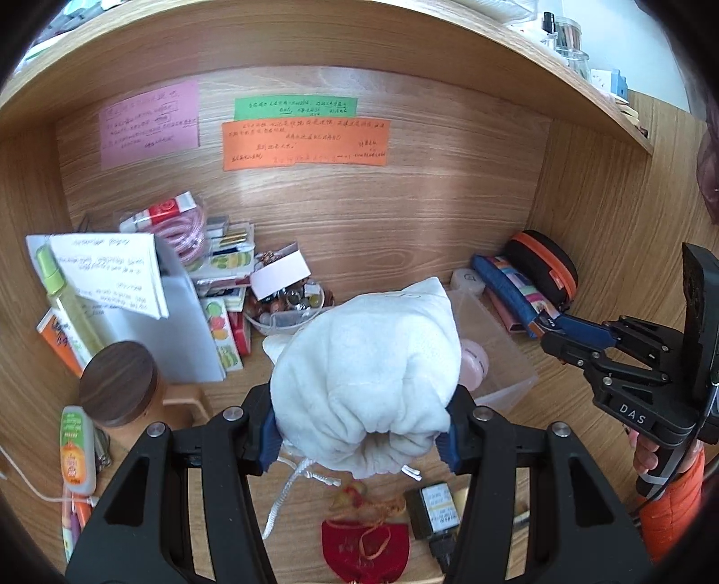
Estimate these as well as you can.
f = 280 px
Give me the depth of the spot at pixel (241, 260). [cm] About 26.8 centimeters from the camera.
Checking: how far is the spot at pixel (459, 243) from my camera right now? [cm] The spot at pixel (459, 243) sits about 46.0 centimeters away.
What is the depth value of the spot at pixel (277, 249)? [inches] The spot at pixel (277, 249) sits about 14.6 inches away.
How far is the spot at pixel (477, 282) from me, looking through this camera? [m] 0.461 meters from the camera.
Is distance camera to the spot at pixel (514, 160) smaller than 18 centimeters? No.
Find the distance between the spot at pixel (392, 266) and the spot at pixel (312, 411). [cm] Looks like 38.4 centimeters.
